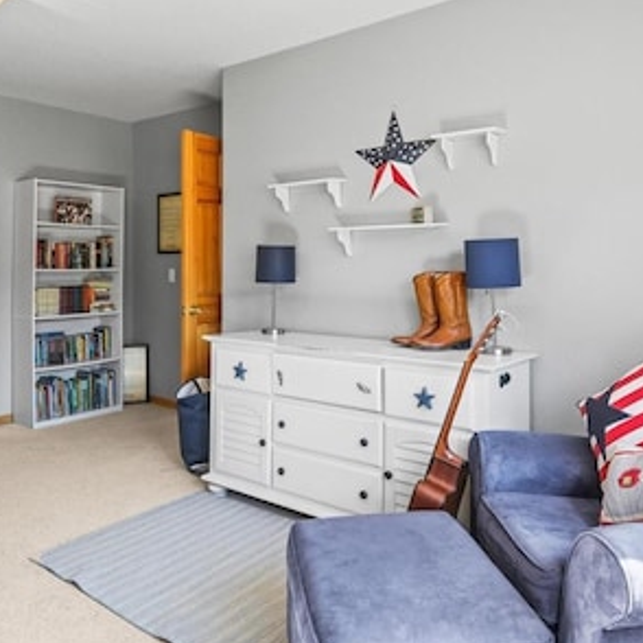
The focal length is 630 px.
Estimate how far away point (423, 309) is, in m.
3.00
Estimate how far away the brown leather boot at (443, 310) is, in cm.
290.4
